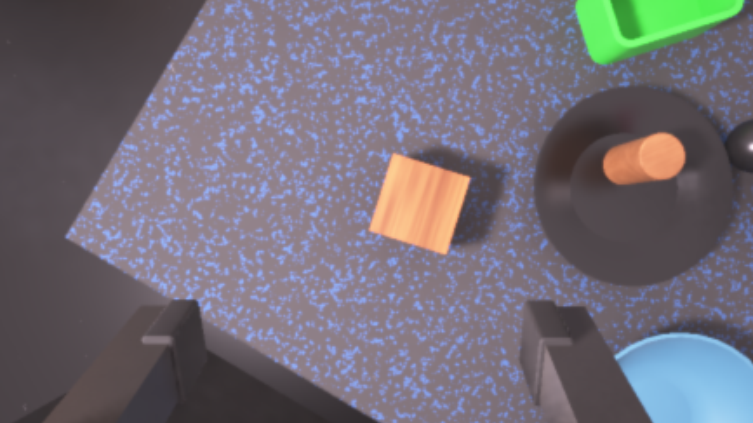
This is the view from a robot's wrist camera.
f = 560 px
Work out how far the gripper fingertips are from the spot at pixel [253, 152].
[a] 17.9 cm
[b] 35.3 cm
b
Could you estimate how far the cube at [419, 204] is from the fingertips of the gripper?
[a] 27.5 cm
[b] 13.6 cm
a
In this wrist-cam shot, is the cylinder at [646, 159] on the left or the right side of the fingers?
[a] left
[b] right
b
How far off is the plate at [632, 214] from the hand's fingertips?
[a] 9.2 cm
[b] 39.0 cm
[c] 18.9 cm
b
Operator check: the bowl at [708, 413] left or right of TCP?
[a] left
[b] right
b
